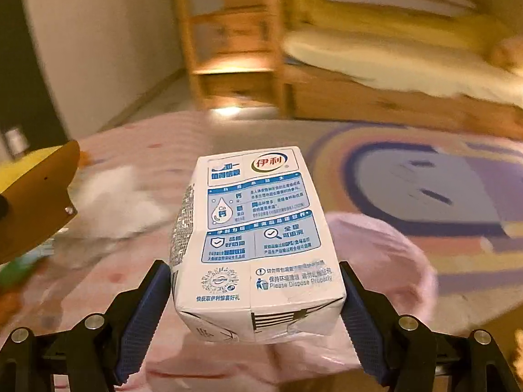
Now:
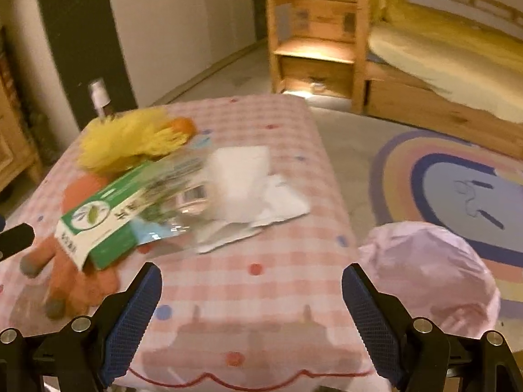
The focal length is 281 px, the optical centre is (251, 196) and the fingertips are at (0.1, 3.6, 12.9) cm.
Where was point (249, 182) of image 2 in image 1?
[113, 200]
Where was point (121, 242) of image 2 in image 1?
[18, 268]
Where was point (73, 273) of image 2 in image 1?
out of view
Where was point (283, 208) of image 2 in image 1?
[145, 220]
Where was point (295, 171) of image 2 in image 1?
[165, 184]
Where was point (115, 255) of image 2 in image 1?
[15, 280]
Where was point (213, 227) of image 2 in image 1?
[84, 245]
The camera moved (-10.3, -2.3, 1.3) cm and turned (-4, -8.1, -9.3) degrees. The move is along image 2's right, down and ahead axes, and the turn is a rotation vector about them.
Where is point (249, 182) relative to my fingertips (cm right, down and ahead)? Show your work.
Same point in image 1: (113, 200)
Lens distortion: too large to triangulate
Estimated depth ≈ 25.9 cm
Right of the camera = (x - centre x) × depth / focal length = (249 - 251) × 25.9 / 281 = -0.2 cm
Down from the camera = (y - centre y) × depth / focal length = (182 - 196) × 25.9 / 281 = -1.3 cm
Offset = (right, down, depth) - fingertips = (-0.2, -1.3, 25.9) - (0.1, 3.6, 12.9) = (-0.3, -4.9, 13.0) cm
Between the fingers? no
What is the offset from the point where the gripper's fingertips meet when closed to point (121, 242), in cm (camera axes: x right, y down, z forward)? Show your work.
Same point in image 1: (18, 268)
Lens distortion: too large to triangulate
Estimated depth ≈ 24.4 cm
Right of the camera ≈ -12.3 cm
Down from the camera ≈ 4.4 cm
Offset = (right, down, depth) - fingertips = (-12.3, 4.4, 24.4) - (0.1, 3.6, 12.9) = (-12.4, 0.8, 11.5) cm
Between the fingers? no
